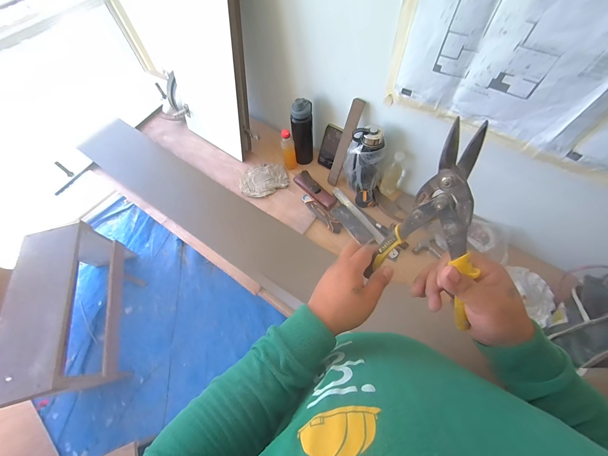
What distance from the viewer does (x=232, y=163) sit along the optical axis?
3.472ft

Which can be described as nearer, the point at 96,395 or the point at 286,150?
the point at 286,150

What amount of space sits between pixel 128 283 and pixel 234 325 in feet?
2.18

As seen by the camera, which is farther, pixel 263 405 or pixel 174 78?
pixel 174 78

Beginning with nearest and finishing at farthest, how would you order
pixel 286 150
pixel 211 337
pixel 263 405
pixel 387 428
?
1. pixel 387 428
2. pixel 263 405
3. pixel 286 150
4. pixel 211 337

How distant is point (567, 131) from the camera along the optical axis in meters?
0.50

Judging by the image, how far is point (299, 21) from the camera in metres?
0.76

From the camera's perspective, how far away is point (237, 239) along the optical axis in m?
0.92

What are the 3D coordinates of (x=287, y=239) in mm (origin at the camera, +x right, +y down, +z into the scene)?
(-59, 41, 931)

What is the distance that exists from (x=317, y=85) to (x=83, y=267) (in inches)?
66.20

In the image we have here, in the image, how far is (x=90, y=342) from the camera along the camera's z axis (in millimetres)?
1389

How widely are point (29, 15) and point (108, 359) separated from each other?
166.8 cm

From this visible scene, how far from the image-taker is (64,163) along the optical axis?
1.51 meters

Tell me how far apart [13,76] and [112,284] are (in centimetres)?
116.0

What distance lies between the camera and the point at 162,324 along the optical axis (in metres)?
1.38

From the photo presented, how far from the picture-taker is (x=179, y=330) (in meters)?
1.37

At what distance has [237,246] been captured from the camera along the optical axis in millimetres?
919

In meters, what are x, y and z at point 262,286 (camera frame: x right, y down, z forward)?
(-0.132, 0.185, 0.809)

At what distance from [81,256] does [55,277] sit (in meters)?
0.14

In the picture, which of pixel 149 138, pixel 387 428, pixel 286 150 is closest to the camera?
pixel 387 428

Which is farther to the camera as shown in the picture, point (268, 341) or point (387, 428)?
point (268, 341)

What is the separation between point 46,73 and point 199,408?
1.94m

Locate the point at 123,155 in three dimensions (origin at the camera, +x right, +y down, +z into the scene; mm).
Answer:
(-773, -312, 1095)
